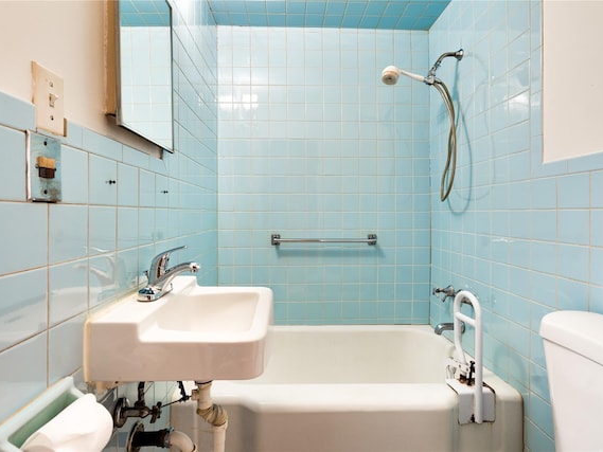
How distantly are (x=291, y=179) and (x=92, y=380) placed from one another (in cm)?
147

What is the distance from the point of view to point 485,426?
44.2 inches

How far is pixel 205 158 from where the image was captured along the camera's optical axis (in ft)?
5.44

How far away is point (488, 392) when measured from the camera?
3.69 ft

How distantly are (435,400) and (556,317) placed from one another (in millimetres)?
511

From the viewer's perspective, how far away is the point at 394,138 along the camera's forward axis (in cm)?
194

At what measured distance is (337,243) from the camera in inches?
76.5

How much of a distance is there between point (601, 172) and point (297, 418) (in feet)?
3.83

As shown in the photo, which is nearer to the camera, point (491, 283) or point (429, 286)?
point (491, 283)

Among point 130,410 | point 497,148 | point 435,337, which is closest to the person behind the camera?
point 130,410

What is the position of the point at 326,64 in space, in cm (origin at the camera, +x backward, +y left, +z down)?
(-194, -16, -100)

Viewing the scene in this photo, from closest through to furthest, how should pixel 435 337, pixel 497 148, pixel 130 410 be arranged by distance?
1. pixel 130 410
2. pixel 497 148
3. pixel 435 337

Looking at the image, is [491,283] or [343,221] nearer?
[491,283]

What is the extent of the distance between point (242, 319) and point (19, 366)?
0.58 metres

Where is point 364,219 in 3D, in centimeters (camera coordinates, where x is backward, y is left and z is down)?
(-194, -39, -4)

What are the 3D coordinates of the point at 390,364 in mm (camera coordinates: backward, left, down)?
(-1846, -522, 814)

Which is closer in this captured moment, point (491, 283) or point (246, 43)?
point (491, 283)

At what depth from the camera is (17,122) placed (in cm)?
48

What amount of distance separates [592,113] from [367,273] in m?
1.30

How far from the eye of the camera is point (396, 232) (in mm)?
1945

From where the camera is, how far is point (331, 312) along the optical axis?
1950 millimetres

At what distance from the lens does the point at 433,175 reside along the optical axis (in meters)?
1.90

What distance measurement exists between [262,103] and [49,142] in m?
1.52
